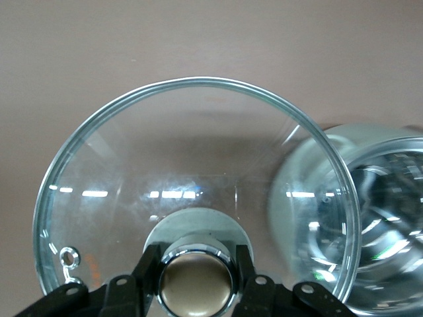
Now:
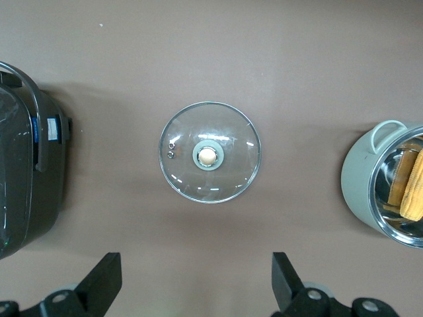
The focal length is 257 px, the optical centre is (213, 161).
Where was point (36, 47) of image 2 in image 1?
out of view
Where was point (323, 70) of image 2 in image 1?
[229, 47]
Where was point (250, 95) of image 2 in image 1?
[119, 95]
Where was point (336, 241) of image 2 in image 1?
hidden
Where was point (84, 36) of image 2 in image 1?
out of view
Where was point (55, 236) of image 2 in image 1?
out of view
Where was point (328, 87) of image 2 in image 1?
[240, 74]
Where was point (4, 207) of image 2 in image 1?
out of view
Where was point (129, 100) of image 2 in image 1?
out of view
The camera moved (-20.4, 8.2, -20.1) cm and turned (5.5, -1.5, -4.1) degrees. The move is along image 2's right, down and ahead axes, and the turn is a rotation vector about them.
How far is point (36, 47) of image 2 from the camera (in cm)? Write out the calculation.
Same point in image 1: out of view, so can't triangulate
Depth by eye ~ 58.6 cm
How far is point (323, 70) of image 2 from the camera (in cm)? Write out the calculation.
Same point in image 1: (229, 47)
Lens distortion: small
Without the rotation = (229, 47) rotated by (-5.5, 1.5, 4.1) degrees = (242, 77)
Disparity in x = 242 - 323 = -81 px
Pixels from centre = 242 - 213 = 29 px
Depth = (focal length * move right - pixels from centre * move ahead) / disparity = (257 * (-20.4) - 29 * (-20.1)) / (-81) = (-5242.8 - (-582.9)) / (-81) = -4659.9 / (-81) = 57.5 cm
